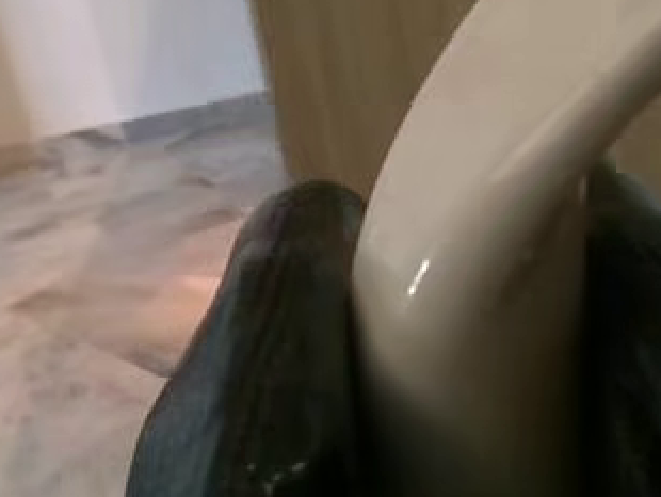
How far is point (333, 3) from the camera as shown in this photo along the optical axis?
818 mm

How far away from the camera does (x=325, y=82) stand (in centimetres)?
85.4

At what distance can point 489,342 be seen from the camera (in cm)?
6.4

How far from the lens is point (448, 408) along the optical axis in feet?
0.219

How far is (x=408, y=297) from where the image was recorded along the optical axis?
0.214 ft

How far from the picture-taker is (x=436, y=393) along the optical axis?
0.067m

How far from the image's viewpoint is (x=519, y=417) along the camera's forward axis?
67 millimetres

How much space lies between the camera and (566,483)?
72 millimetres
